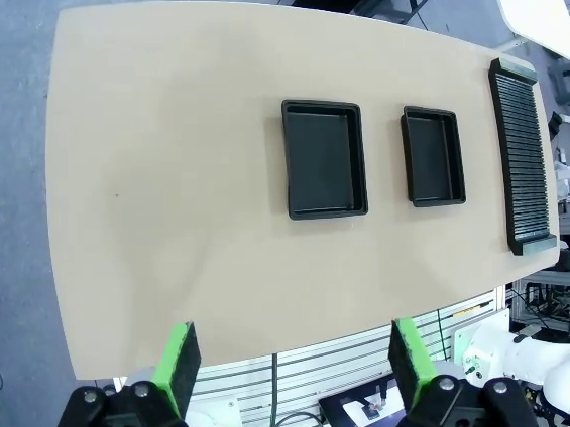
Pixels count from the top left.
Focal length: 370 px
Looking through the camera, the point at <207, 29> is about 0.537 m away.
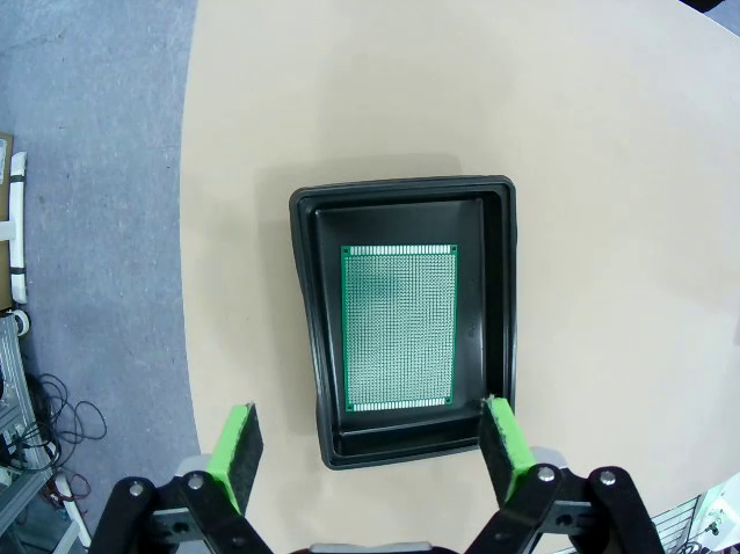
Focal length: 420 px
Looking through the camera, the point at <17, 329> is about 1.000 m away.
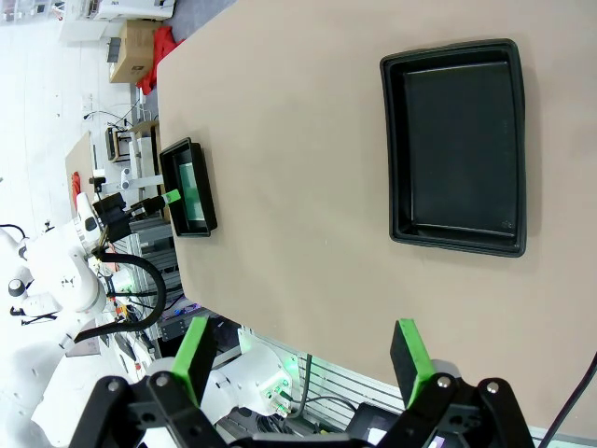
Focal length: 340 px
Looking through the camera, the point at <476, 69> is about 0.260 m away.
